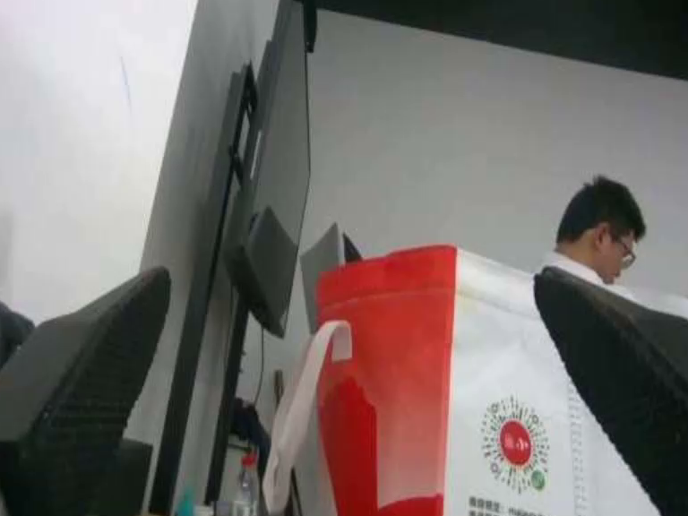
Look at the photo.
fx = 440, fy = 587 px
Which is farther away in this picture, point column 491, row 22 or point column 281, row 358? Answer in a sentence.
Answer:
My answer is point column 491, row 22.
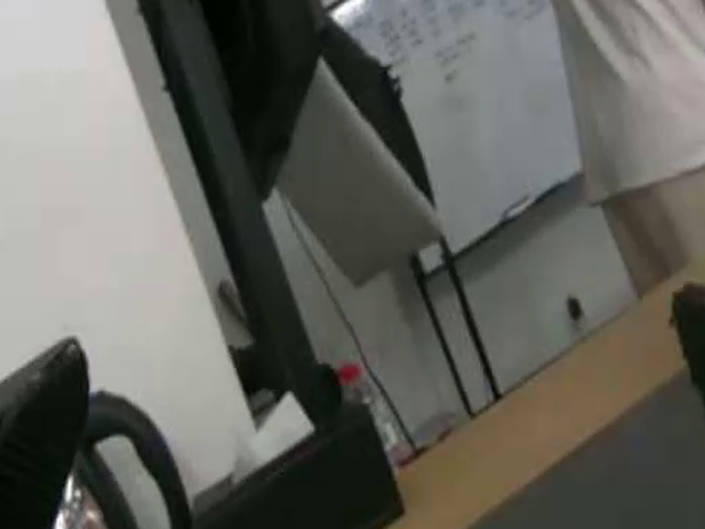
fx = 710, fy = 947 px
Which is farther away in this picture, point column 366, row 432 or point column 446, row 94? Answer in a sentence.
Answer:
My answer is point column 446, row 94.
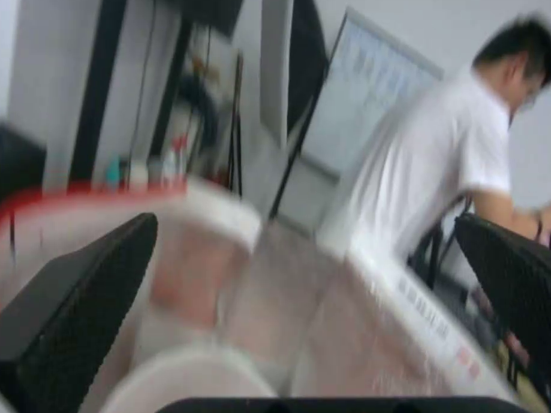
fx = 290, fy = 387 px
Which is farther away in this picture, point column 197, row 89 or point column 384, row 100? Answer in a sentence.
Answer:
My answer is point column 384, row 100.
